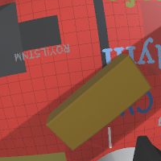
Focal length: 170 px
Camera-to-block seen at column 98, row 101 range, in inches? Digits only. 4.5
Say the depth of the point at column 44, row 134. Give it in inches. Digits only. 5.6
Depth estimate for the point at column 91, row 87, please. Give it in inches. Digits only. 4.5
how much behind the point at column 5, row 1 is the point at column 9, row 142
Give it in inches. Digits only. 0.9
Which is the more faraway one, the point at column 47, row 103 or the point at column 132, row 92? point at column 47, row 103
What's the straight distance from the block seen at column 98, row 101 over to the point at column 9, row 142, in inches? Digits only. 3.7
